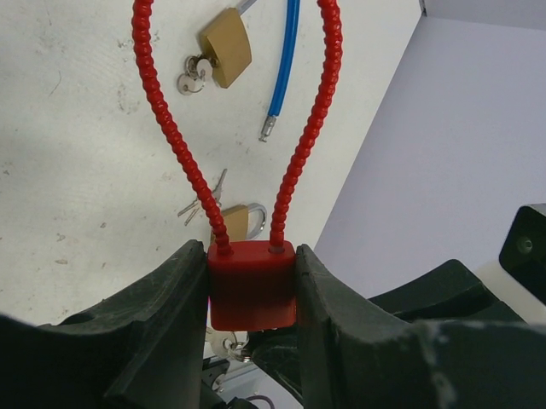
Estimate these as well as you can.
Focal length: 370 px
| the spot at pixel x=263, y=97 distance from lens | 17.1 inches |
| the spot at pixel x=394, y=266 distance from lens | 28.4 inches |
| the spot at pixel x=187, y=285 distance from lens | 4.0 inches |
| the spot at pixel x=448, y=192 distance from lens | 27.6 inches |
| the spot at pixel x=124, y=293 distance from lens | 3.6 inches |
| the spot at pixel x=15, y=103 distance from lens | 9.3 inches |
